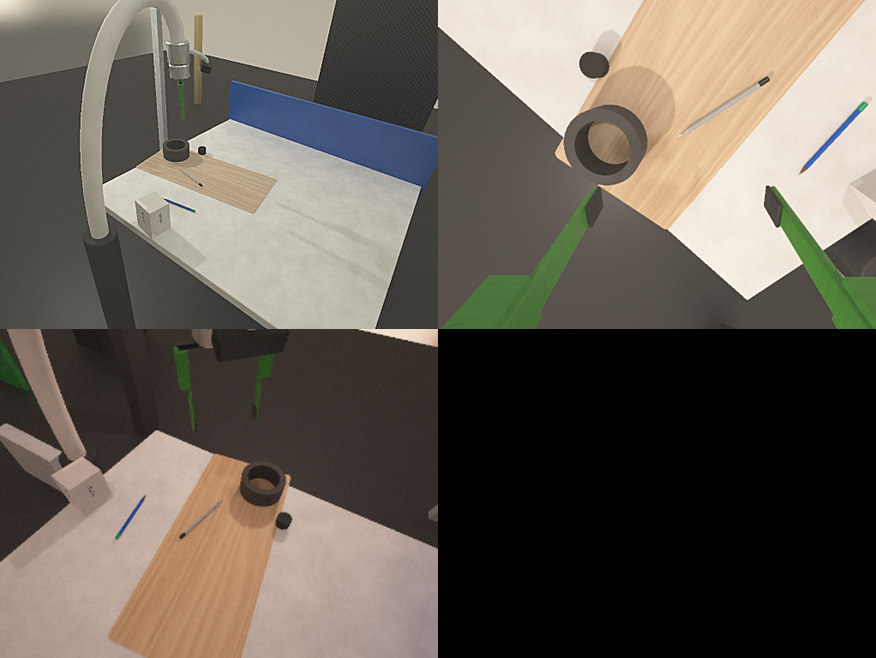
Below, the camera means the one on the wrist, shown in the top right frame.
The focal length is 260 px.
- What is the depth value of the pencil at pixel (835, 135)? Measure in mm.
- Its depth is about 346 mm.
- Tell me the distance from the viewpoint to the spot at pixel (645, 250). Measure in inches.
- Close to 59.3 in.
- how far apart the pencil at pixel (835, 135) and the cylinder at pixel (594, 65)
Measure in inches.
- 13.3 in or so.
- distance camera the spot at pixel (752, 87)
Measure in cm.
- I'd say 34.1 cm.
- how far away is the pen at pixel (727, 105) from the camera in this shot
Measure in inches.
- Somewhere near 13.9 in.
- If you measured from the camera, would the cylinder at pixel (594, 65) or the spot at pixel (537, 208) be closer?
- Looks like the cylinder at pixel (594, 65).
